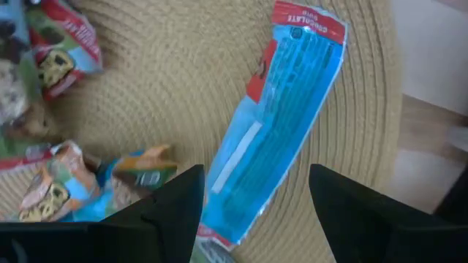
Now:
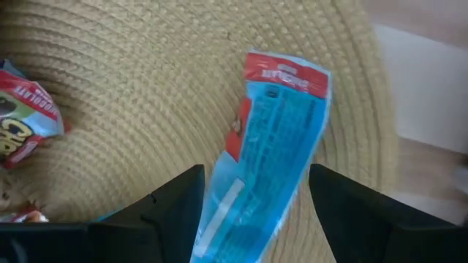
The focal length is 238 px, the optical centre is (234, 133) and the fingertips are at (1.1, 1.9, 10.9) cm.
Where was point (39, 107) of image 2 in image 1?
[82, 42]
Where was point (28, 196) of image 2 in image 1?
[60, 132]
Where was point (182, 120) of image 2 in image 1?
[208, 67]
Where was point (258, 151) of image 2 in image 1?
[279, 89]
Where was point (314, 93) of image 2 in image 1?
[332, 38]
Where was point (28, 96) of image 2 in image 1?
[74, 31]
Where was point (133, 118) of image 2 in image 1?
[163, 64]
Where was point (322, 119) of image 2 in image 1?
[338, 61]
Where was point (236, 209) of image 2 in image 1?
[253, 149]
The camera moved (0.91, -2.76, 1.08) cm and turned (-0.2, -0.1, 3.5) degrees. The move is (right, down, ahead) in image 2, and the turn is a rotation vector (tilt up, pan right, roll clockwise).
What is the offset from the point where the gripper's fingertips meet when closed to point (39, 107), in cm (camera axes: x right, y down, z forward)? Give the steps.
Match in image 1: (82, 42)
Lens distortion: small
Without the rotation = (82, 42) rotated by (0.2, 0.1, -3.5) degrees = (77, 51)
Parallax in y = 51 - 107 = -56 px
Pixels from centre = 51 - 133 = -82 px
Depth = (focal length × move down - pixels from centre × move ahead) / parallax = (238 × (-2.76) - (-82) × 1.08) / (-56) = (-656.88 - (-88.56)) / (-56) = -568.32 / (-56) = 10.1 cm
Right of the camera = (x - centre x) × depth / focal length = (39 - 234) × 10.1 / 238 = -8.3 cm
Down from the camera = (y - centre y) × depth / focal length = (107 - 133) × 10.1 / 238 = -1.1 cm
Offset = (right, down, depth) - fingertips = (-8.3, -1.1, 10.1) - (1.1, 1.9, 10.9) = (-9.4, -3.0, -0.8) cm
Would the fingertips close on that exact spot? no
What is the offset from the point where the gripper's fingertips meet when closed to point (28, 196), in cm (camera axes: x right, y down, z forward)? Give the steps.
Match in image 1: (60, 132)
Lens distortion: small
Without the rotation = (60, 132) rotated by (0.2, 0.1, -3.5) degrees = (61, 142)
Parallax in y = 142 - 196 = -54 px
Pixels from centre = 142 - 133 = 9 px
Depth = (focal length × move down - pixels from centre × move ahead) / parallax = (238 × (-2.76) - 9 × 1.08) / (-54) = (-656.88 - 9.72) / (-54) = -666.6 / (-54) = 12.3 cm
Right of the camera ≈ -10.8 cm
Down from the camera ≈ 3.3 cm
Offset = (right, down, depth) - fingertips = (-10.8, 3.3, 12.3) - (1.1, 1.9, 10.9) = (-11.9, 1.4, 1.4) cm
Would the fingertips close on that exact spot? no
